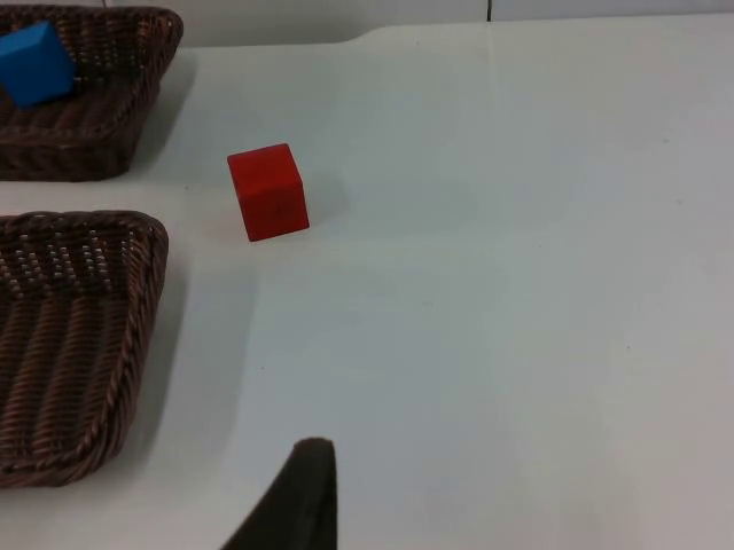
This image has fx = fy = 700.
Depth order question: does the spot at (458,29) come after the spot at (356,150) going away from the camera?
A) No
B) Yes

B) Yes

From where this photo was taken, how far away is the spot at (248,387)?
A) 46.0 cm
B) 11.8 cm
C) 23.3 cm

A) 46.0 cm

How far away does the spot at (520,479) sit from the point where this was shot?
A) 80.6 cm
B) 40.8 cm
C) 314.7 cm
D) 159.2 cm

B) 40.8 cm

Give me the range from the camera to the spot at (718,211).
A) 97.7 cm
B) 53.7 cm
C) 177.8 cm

B) 53.7 cm

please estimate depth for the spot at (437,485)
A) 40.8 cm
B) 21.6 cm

A) 40.8 cm

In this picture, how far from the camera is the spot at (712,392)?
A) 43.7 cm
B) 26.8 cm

A) 43.7 cm

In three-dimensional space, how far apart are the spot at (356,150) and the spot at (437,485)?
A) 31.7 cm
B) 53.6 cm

A) 31.7 cm

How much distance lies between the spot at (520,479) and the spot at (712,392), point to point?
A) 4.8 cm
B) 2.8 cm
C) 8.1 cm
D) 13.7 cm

D) 13.7 cm

